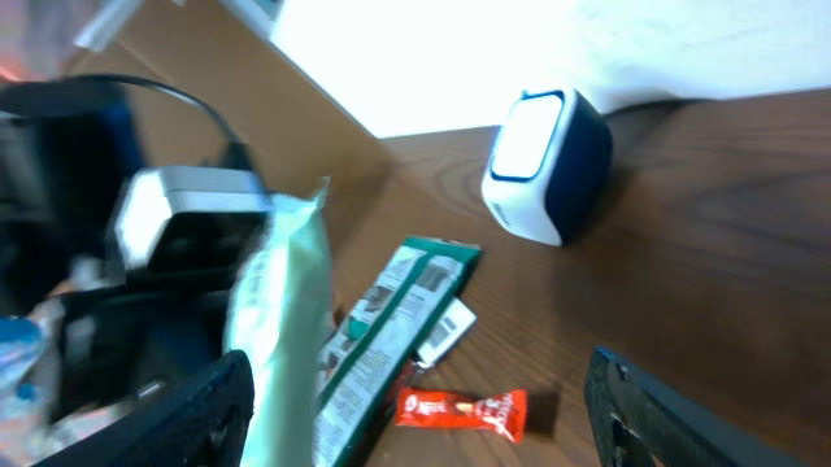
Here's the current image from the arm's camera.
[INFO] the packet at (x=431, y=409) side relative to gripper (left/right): Right.
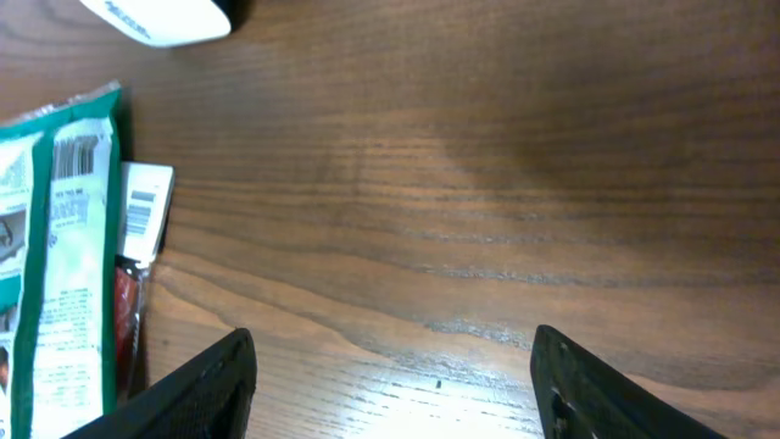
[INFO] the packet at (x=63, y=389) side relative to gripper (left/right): Left.
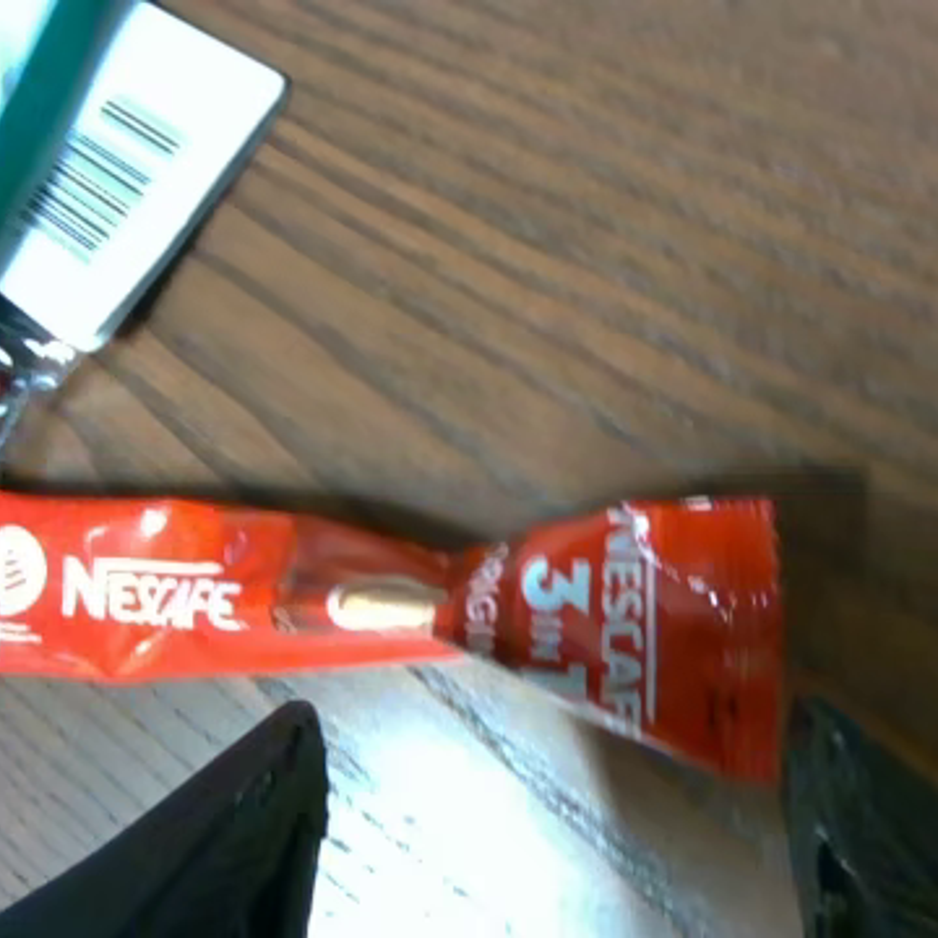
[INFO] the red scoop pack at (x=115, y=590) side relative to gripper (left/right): Left.
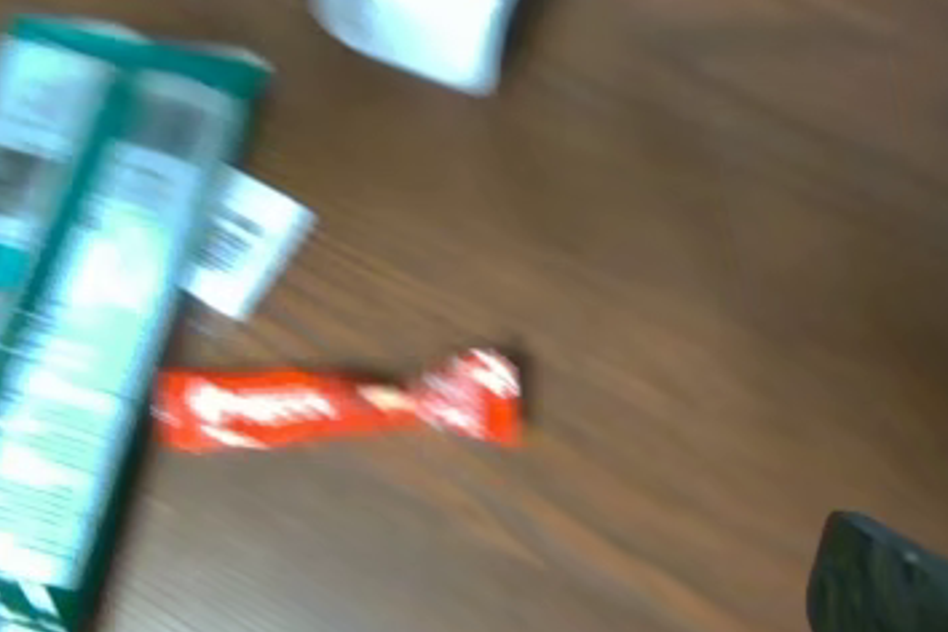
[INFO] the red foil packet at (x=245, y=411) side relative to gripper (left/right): Left.
